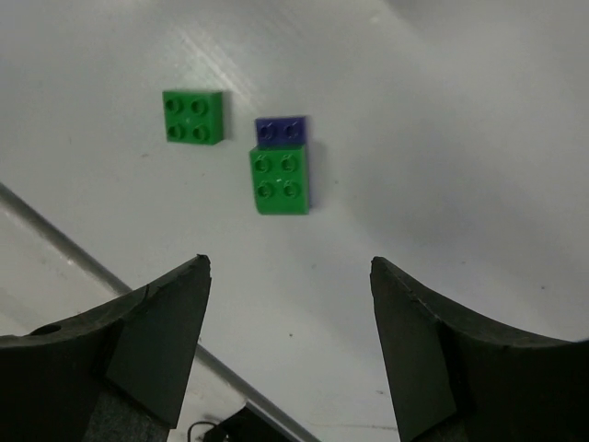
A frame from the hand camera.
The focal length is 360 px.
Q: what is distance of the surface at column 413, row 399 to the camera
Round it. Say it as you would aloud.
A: Four inches
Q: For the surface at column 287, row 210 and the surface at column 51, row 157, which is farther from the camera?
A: The surface at column 51, row 157
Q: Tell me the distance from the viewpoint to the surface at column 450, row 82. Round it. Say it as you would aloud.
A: Eight inches
